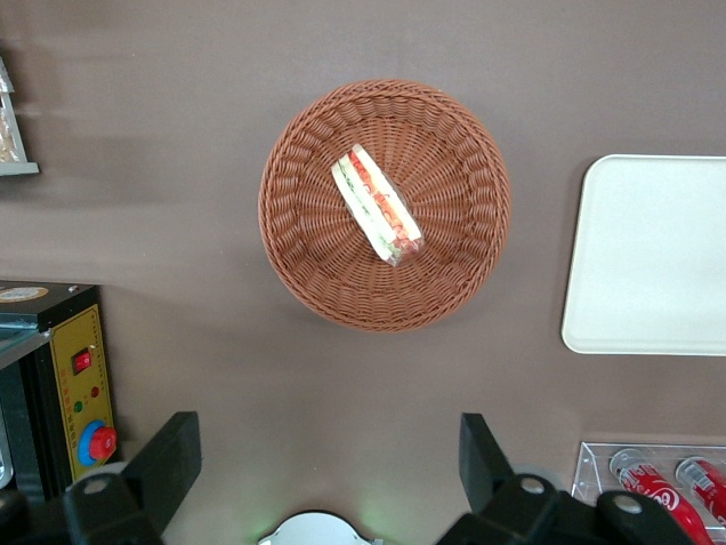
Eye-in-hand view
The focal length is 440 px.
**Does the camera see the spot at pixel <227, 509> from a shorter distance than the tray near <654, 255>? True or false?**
False.

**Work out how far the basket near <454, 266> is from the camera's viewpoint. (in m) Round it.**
Maybe 0.57 m.

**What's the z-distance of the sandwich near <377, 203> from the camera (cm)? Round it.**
About 47 cm from the camera.

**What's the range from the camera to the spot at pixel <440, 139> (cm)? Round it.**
It's roughly 54 cm from the lens.

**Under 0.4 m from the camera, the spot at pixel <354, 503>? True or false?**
False.

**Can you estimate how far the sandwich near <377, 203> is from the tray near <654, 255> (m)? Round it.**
Around 0.39 m.

